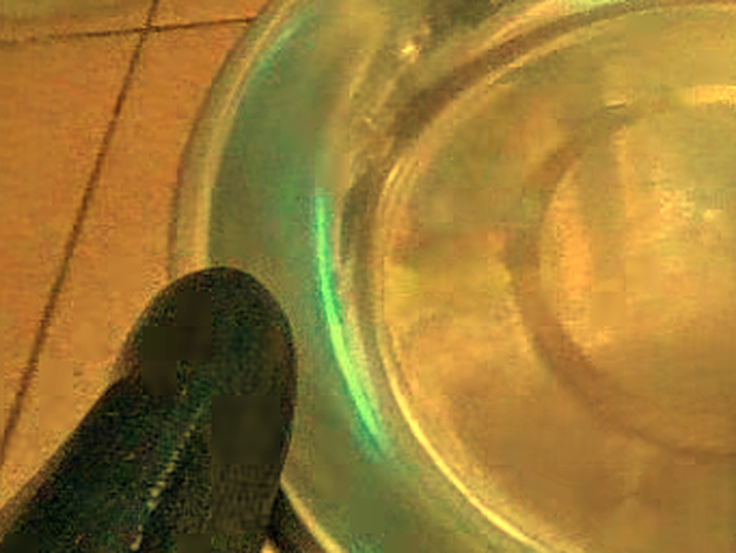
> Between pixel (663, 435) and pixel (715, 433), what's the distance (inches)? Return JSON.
{"result_in": 0.3}
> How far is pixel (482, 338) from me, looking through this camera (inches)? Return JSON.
{"result_in": 5.5}
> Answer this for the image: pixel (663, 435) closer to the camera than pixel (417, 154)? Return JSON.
{"result": true}
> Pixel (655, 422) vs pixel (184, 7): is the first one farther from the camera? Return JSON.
{"result": false}
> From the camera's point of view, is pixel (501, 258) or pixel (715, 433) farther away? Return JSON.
{"result": "pixel (501, 258)"}
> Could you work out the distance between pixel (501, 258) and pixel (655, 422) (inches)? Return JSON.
{"result_in": 1.5}
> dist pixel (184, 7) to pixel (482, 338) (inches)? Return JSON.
{"result_in": 4.8}
